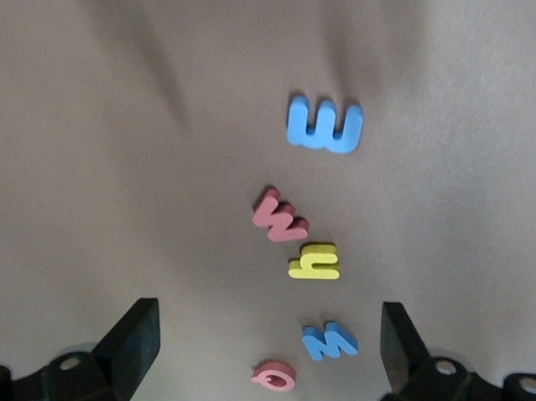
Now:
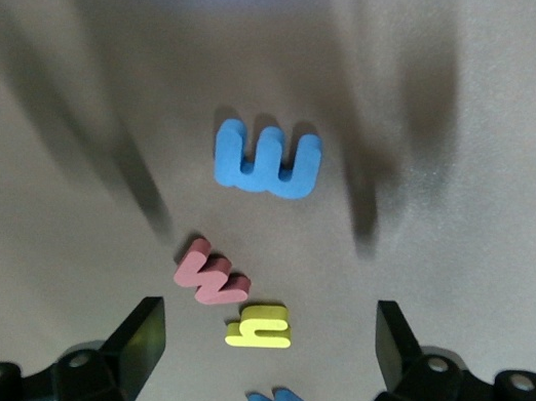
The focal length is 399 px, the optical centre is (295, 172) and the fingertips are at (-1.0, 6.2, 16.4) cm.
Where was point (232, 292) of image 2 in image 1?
[296, 231]
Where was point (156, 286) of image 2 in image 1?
[237, 228]
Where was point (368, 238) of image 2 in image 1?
[398, 186]
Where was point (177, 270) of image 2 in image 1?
[254, 213]
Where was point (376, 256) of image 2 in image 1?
[404, 201]
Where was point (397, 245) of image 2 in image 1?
[421, 191]
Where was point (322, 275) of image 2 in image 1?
[364, 218]
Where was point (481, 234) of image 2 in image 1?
[485, 180]
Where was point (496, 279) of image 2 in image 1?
[501, 218]
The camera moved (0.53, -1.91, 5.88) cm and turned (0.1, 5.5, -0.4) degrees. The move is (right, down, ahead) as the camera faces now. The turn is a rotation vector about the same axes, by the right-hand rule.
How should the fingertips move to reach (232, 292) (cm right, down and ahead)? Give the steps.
Match in image 1: (296, 231)
Lens distortion: small
Corrected for the turn = (296, 231) rotated by (-0.1, -5.5, 0.4) degrees = (257, 232)
Disparity in y = 232 - 292 = -60 px
Pixels from centre = 232 - 172 = 60 px
Depth = (focal length * move down - pixels from centre * move ahead) / disparity = (399 * (-1.91) - 60 * 5.88) / (-60) = (-762.09 - 352.8) / (-60) = -1114.89 / (-60) = 18.6 cm
Right of the camera = (x - centre x) * depth / focal length = (232 - 295) * 18.6 / 399 = -2.9 cm
Down from the camera = (y - centre y) * depth / focal length = (292 - 172) * 18.6 / 399 = 5.6 cm
Offset = (right, down, depth) - fingertips = (-2.9, 5.6, 18.6) - (-1.0, 6.2, 16.4) = (-1.9, -0.6, 2.2) cm
Between the fingers? no
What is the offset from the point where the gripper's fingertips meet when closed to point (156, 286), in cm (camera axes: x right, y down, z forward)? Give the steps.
Match in image 1: (237, 228)
Lens distortion: small
Corrected for the turn = (237, 228) rotated by (-0.1, -5.5, 0.4) degrees = (197, 229)
Disparity in y = 229 - 286 = -57 px
Pixels from centre = 229 - 172 = 57 px
Depth = (focal length * move down - pixels from centre * move ahead) / disparity = (399 * (-1.91) - 57 * 5.88) / (-57) = (-762.09 - 335.16) / (-57) = -1097.25 / (-57) = 19.2 cm
Right of the camera = (x - centre x) * depth / focal length = (156 - 295) * 19.2 / 399 = -6.7 cm
Down from the camera = (y - centre y) * depth / focal length = (286 - 172) * 19.2 / 399 = 5.5 cm
Offset = (right, down, depth) - fingertips = (-6.7, 5.5, 19.2) - (-1.0, 6.2, 16.4) = (-5.7, -0.7, 2.8) cm
Between the fingers? no
